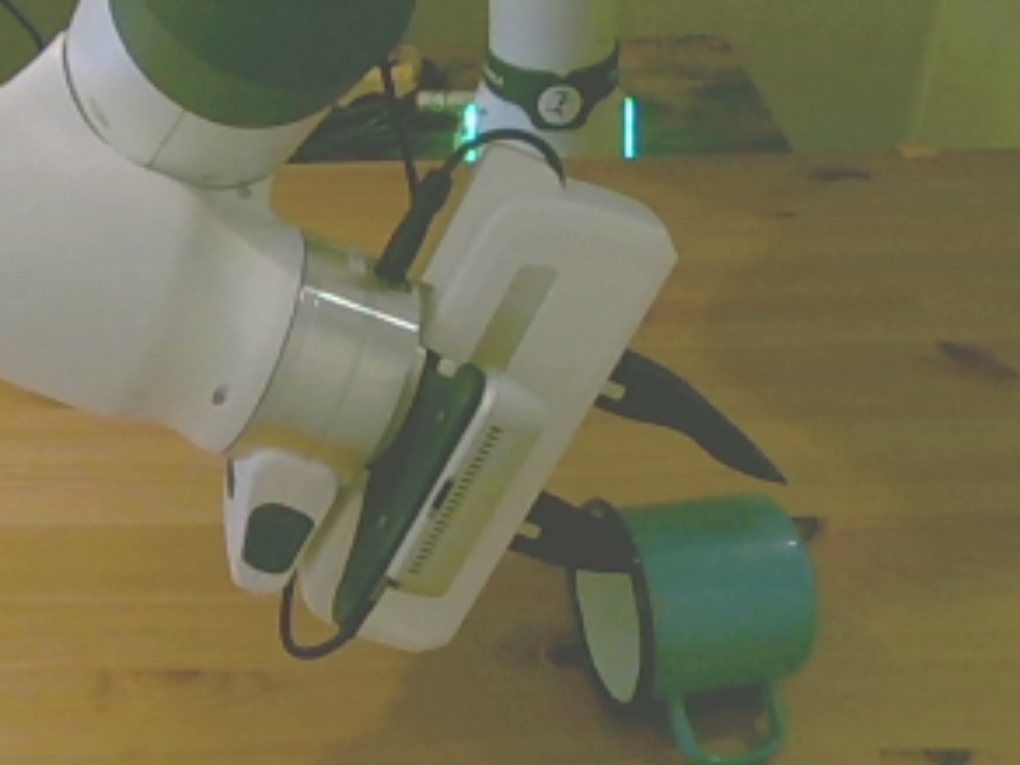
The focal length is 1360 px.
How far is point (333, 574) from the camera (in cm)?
52.0
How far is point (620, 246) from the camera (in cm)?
47.7
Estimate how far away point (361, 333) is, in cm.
46.3
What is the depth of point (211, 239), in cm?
45.6
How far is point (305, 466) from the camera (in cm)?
47.3
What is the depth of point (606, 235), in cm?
47.5
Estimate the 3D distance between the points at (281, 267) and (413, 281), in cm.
5.5
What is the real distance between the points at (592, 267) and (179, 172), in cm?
14.9
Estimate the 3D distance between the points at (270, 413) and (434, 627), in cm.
13.8
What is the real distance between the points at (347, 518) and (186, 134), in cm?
15.3
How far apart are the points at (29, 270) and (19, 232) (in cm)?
1.3
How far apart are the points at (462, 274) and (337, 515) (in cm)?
10.2
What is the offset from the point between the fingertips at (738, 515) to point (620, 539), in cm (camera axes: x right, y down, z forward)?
-5.1, 0.8, -1.0
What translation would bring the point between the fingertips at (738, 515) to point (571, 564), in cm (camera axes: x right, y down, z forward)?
-7.1, 1.7, -1.5
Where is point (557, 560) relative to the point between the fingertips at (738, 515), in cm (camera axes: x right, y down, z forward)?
-7.7, 1.5, -1.7
